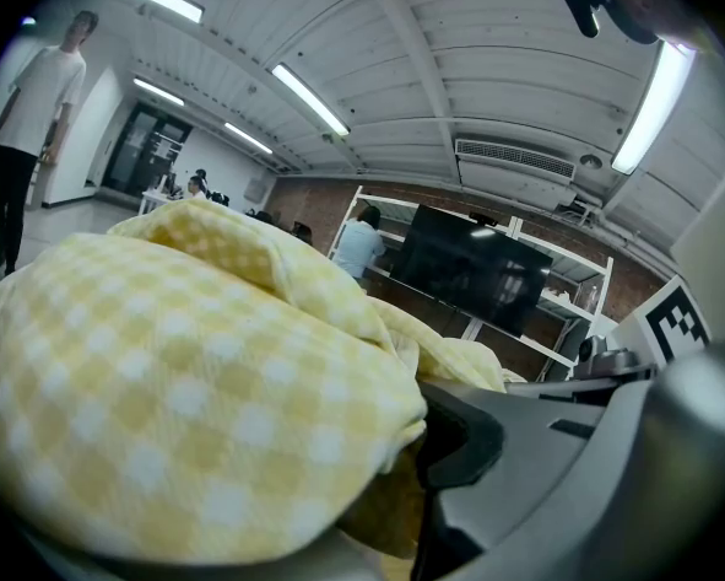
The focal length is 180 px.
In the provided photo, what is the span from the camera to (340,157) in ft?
11.04

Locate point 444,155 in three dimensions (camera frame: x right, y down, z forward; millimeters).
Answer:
(1137, -1869, 2074)

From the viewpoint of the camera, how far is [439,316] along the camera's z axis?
2.18 m

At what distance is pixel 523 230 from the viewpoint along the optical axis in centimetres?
172.7

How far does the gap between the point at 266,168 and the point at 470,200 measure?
558.0 centimetres

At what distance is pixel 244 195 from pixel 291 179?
1473 mm

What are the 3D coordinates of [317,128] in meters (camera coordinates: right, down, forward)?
(-0.733, -2.545, 2.292)

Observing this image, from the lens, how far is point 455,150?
1.57 meters

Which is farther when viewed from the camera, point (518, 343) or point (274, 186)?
point (274, 186)

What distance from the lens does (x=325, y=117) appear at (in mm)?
1710

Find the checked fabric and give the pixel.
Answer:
(193, 387)

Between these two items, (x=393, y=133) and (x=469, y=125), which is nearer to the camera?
(x=469, y=125)

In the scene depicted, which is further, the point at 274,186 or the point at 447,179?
the point at 274,186

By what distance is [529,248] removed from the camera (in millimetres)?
1111

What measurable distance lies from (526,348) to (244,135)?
583.8 centimetres

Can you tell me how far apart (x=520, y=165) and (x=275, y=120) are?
4084 mm

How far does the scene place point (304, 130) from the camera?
273.7 centimetres

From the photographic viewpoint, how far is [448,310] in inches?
84.24
